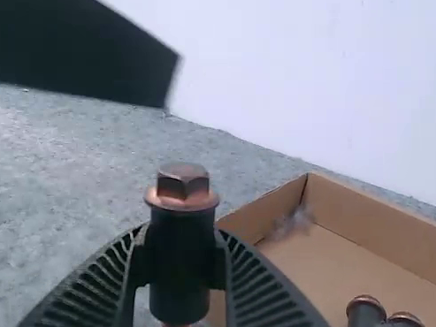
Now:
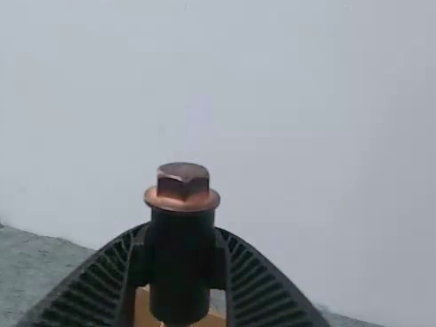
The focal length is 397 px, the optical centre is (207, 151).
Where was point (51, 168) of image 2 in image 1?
[217, 65]
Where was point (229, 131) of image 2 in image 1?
[409, 29]
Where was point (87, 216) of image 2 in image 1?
[248, 111]
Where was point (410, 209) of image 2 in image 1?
out of view
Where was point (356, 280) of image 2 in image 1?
out of view
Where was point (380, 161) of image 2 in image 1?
out of view
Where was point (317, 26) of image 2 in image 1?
out of view
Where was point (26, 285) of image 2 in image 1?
[202, 164]
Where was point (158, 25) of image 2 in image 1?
out of view
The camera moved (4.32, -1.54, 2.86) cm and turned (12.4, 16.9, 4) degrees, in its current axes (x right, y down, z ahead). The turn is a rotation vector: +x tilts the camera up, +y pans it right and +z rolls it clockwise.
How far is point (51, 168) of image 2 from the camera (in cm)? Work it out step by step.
Match in image 1: (217, 65)
Lens distortion: small
With the camera's turn undone = (217, 65) rotated by (-12.4, -16.9, -4) degrees = (95, 155)
Shift in x = 95 − 51 = 44 px
Pixels from centre = 95 − 207 = -112 px
Depth = (focal length × move right − pixels from centre × move ahead) ÷ shift = (397 × 4.32 − (-112) × 2.86) ÷ 44 = (1715.04 − (-320.32)) ÷ 44 = 2035.36 ÷ 44 = 46.3 cm
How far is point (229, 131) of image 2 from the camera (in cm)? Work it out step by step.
Match in image 1: (409, 29)
Lens distortion: small
With the camera's turn undone = (409, 29) rotated by (-12.4, -16.9, -4) degrees = (267, 118)
Shift in x = 267 − 229 = 38 px
Pixels from centre = 267 − 207 = 60 px
Depth = (focal length × move right − pixels from centre × move ahead) ÷ shift = (397 × 4.32 − 60 × 2.86) ÷ 38 = (1715.04 − 171.6) ÷ 38 = 1543.44 ÷ 38 = 40.6 cm
